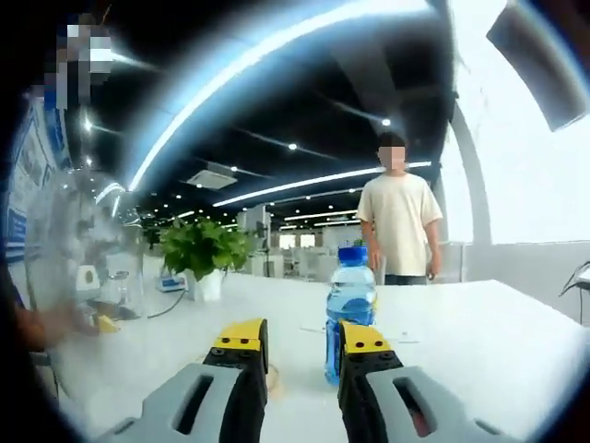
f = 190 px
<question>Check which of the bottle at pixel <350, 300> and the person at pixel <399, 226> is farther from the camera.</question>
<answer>person</answer>
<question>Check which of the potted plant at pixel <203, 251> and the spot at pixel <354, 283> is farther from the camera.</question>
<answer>potted plant at pixel <203, 251></answer>
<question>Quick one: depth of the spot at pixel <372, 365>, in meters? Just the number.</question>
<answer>0.062</answer>
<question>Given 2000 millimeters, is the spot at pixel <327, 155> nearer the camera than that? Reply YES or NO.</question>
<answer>NO</answer>
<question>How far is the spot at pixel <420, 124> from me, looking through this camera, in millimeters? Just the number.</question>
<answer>2576</answer>
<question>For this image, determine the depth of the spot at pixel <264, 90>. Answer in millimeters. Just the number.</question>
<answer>2108</answer>
